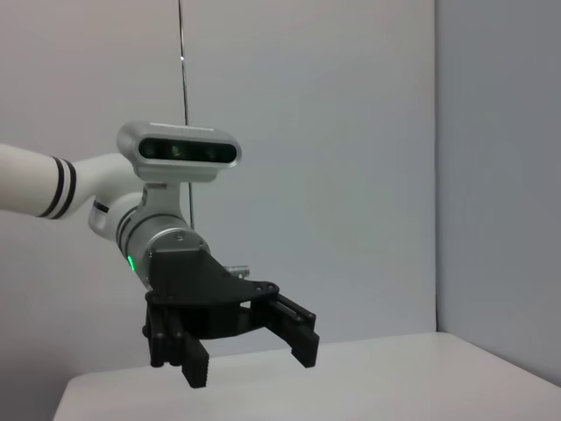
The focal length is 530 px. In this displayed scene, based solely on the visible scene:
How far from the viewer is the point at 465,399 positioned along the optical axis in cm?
62.7

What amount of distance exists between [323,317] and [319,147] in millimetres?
267

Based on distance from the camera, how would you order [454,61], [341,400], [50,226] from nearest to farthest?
[341,400] < [50,226] < [454,61]

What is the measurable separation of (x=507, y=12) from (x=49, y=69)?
0.599m

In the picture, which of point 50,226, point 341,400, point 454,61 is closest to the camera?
point 341,400

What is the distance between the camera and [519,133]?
2.278ft

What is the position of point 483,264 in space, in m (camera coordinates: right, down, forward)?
(0.289, 0.077, 0.783)

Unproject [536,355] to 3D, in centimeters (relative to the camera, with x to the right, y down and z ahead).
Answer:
(32.6, 18.8, 70.0)

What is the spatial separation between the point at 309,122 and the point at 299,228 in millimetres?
161

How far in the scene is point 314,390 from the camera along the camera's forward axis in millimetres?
664

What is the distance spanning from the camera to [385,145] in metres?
0.837

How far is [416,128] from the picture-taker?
0.849m

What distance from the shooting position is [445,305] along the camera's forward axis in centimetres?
88.3

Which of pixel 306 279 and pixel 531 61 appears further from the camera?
pixel 306 279

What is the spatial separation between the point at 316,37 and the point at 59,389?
61.9 centimetres

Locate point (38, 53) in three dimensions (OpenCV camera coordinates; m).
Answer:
(-0.318, -0.203, 0.687)

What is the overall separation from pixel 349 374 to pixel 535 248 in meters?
0.292

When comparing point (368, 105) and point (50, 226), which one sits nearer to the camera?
point (50, 226)

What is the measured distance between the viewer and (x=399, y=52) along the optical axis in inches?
32.56

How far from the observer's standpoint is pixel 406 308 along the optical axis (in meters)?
0.879

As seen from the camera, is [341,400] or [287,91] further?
[287,91]

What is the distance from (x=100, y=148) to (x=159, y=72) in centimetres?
13.1

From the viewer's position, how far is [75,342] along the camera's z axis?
2.424 feet
